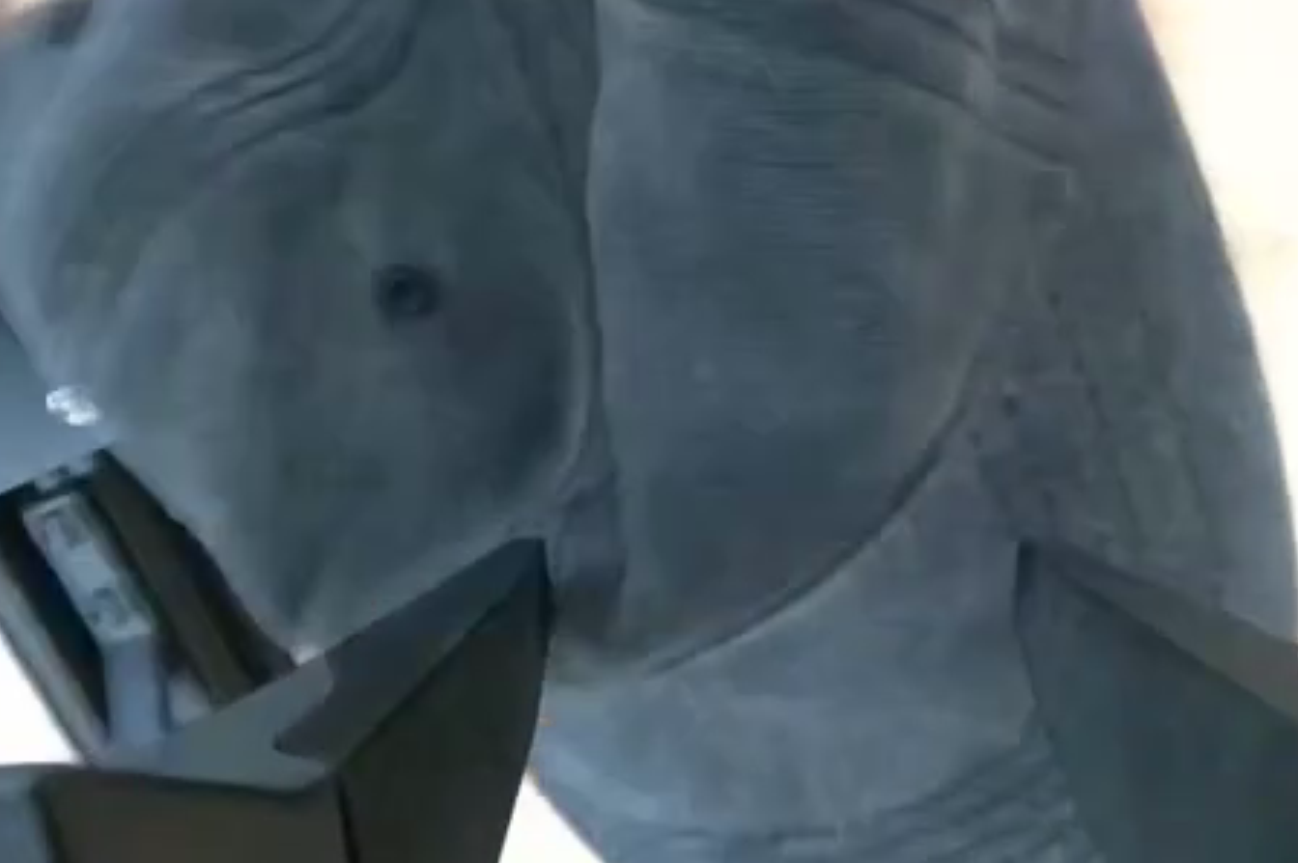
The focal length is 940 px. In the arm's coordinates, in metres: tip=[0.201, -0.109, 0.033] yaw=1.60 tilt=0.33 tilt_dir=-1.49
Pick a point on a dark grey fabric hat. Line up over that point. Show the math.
Dark grey fabric hat: pixel (725, 328)
Where the gripper would land: (813, 540)
Offset right in the image ≈ -0.013 m
Offset up in the image ≈ 0.026 m
Image right, in the arm's axes = (cos(yaw), sin(yaw)) = (cos(1.60), sin(1.60)) = (-0.029, 1.000)
Image up, in the arm's axes = (-sin(yaw), cos(yaw)) = (-1.000, -0.029)
Move = offset right × image right + offset up × image up = -0.013 × (-0.029, 1.000) + 0.026 × (-1.000, -0.029) = (-0.026, -0.014) m
Target = tip + move = (0.201, -0.109) + (-0.026, -0.014) = (0.175, -0.123) m
Distance to move = √((-0.026)² + (-0.014)²) = 0.030 m
Lined up to begin with (within 0.02 m)? 0.030 ≥ 0.02, so no
